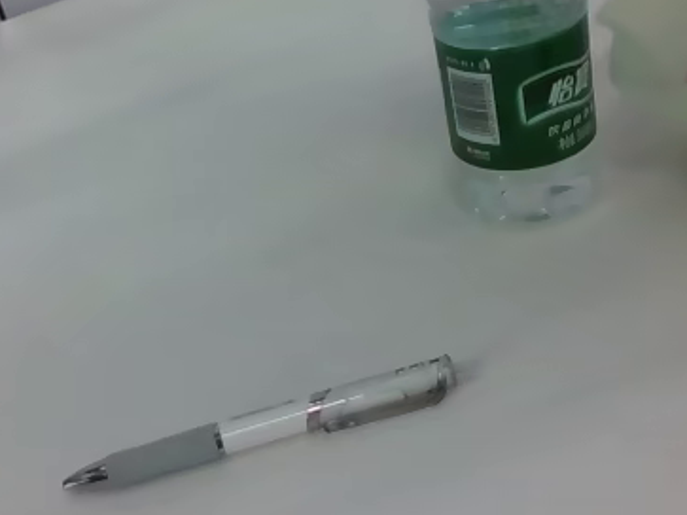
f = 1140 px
The silver pen at pixel [265, 423] lies at roughly 39.2 centimetres from the camera.
The distance between the camera and pixel [678, 339] comes out to 39.9 centimetres.
Between pixel [108, 2] and pixel [178, 65], the one that lies farther from the camera is pixel [108, 2].
Looking through the camera, pixel [477, 214] is about 48.6 centimetres away.
Pixel [193, 258] and pixel [530, 351] differ in depth, and the closer of them is pixel [530, 351].
